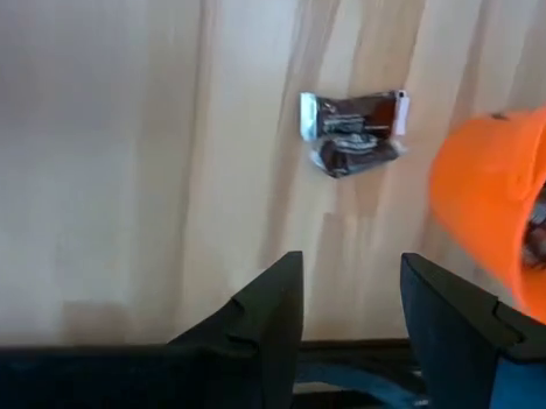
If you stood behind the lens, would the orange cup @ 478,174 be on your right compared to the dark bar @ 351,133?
Yes

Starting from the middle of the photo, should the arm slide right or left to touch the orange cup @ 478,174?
Right

